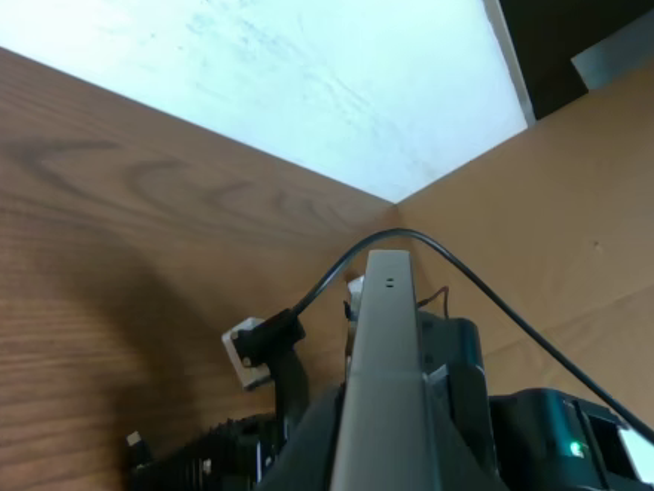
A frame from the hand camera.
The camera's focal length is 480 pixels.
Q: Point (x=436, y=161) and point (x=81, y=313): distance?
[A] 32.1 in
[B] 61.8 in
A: [A] 32.1 in
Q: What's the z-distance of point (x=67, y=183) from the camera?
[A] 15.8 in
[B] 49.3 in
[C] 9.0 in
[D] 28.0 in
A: [A] 15.8 in
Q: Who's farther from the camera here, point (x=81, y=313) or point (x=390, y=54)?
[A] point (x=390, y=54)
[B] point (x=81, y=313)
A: [A] point (x=390, y=54)
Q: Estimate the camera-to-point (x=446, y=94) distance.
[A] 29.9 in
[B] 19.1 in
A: [A] 29.9 in
